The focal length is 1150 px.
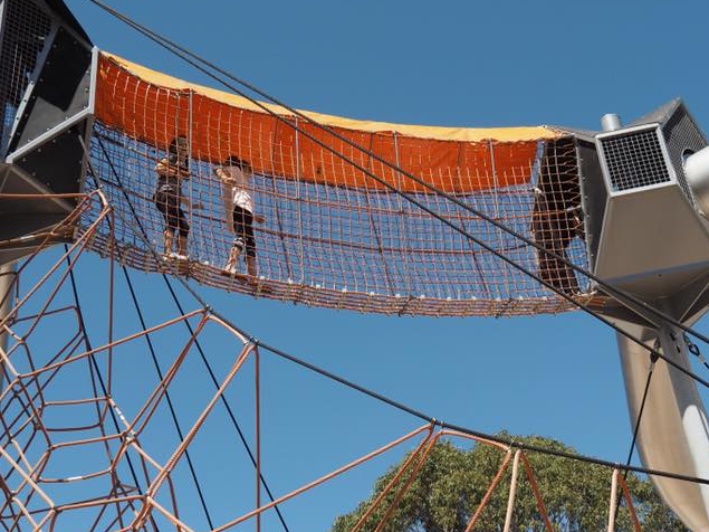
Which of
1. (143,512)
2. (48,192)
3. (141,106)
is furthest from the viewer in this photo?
(141,106)

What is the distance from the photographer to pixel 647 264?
462 inches

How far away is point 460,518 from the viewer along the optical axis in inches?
782

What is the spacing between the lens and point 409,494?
20.4 metres

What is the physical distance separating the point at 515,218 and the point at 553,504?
890 cm

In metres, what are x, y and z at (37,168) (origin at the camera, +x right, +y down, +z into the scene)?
(-2.56, -0.79, 9.24)

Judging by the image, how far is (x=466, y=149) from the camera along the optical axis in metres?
12.6

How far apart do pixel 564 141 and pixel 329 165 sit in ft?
8.33

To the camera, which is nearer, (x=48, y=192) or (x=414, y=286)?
(x=48, y=192)

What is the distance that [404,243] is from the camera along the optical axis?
11976mm

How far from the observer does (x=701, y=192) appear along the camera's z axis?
11.4m

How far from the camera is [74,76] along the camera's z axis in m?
9.72

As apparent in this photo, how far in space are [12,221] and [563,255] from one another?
577cm

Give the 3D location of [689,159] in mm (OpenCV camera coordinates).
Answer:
(3369, -1074, 11648)

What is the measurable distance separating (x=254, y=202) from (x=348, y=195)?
1.14m

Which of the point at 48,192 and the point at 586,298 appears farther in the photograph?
the point at 586,298

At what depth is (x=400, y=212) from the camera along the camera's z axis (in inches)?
477

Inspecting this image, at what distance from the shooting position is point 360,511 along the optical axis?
2059 cm

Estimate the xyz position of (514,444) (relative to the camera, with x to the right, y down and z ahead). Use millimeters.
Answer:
(1081, 1204, 7913)

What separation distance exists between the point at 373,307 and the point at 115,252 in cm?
273

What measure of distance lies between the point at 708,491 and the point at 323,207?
471cm

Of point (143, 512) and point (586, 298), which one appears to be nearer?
point (143, 512)

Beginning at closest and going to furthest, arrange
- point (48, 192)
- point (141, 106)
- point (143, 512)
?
point (143, 512) < point (48, 192) < point (141, 106)
